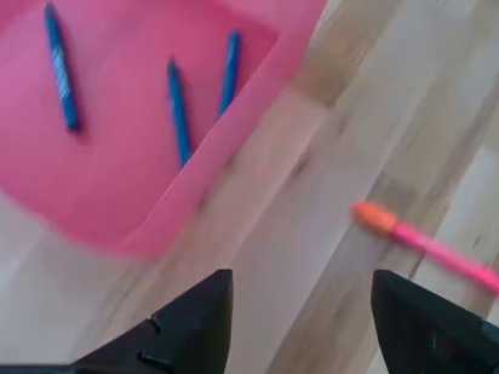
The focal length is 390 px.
**Question:** Is the pink stick found on the right side of the jaws from the camera's view?
(1) No
(2) Yes
**Answer:** (2) Yes

**Question:** What's the distance to the pink stick from the camera position?
(1) 10.7 cm
(2) 15.2 cm
(3) 7.5 cm
(4) 21.5 cm
**Answer:** (4) 21.5 cm

